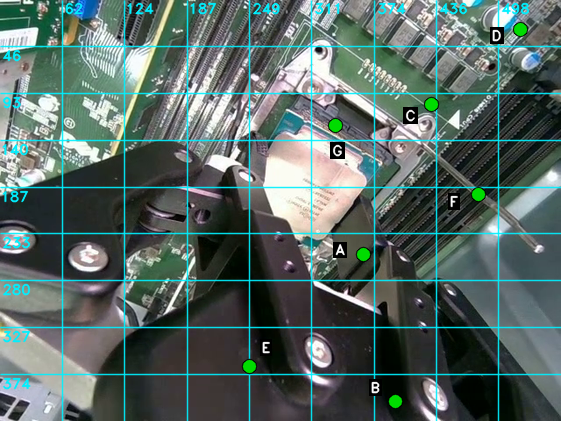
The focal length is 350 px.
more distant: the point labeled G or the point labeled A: the point labeled G
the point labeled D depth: 13.2cm
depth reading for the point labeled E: 6.2cm
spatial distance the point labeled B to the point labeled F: 13.0cm
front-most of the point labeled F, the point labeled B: the point labeled B
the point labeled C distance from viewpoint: 14.9cm
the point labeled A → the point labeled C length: 7.2cm
